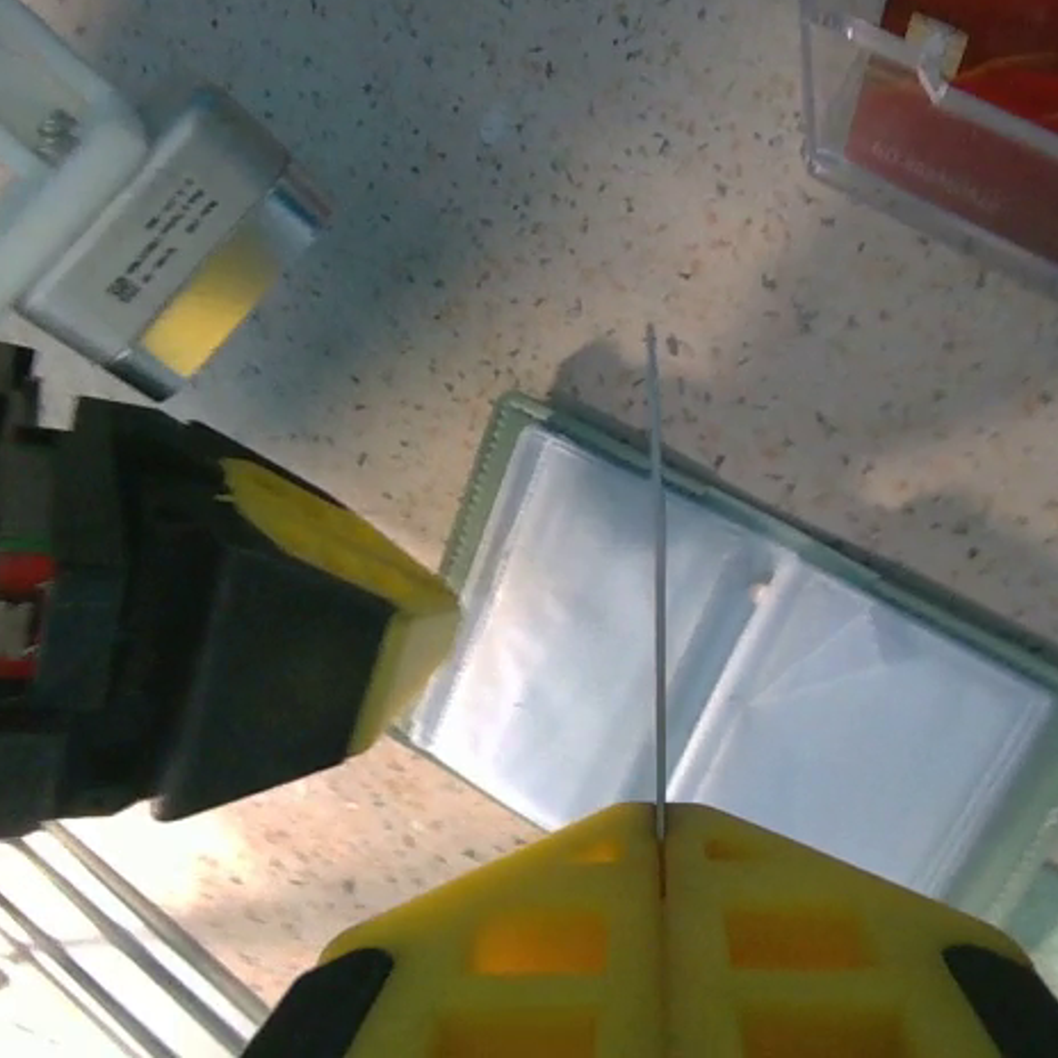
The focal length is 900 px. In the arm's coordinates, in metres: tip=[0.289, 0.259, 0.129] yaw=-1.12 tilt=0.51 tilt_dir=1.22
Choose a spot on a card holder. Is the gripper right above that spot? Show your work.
Card holder: at (876, 739)
Where the gripper would land: (843, 629)
Gap right in the picture ≈ 0.007 m
Gap up in the picture ≈ -0.025 m
Picture right, in the arm's axes = (cos(yaw), sin(yaw)) = (cos(-1.12), sin(-1.12)) = (0.436, -0.900)
Picture up, in the arm's axes = (-sin(yaw), cos(yaw)) = (0.900, 0.436)
Move = gap right * picture right + gap up * picture up = 0.007 * (0.436, -0.900) + (-0.025) * (0.900, 0.436) = (-0.019, -0.017) m
Target = tip + move = (0.289, 0.259) + (-0.019, -0.017) = (0.270, 0.242) m
Length of the move = sqrt((-0.019)^2 + (-0.017)^2) = 0.025 m
Lined up (within 0.02 m)? 0.025 >= 0.02, so no
